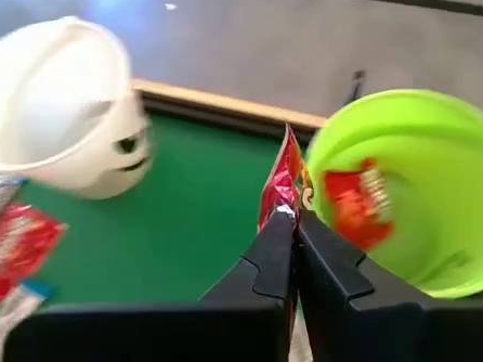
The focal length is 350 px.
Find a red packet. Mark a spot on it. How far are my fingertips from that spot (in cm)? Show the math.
Where the fingertips would meet: at (297, 228), depth ≈ 10.9 cm
Red packet: at (356, 193), depth ≈ 30.1 cm
Forward = object depth - fingertip depth = 30.1 - 10.9 = 19.2 cm
Right of the fingertips ≈ 6.9 cm
Down from the fingertips ≈ 0.3 cm
Distance = sqrt(forward^2 + right^2 + down^2) = sqrt(19.2^2 + 6.9^2 + 0.3^2) = 20.4 cm
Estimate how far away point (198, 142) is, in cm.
39.0
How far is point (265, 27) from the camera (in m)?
1.640
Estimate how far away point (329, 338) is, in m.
0.069
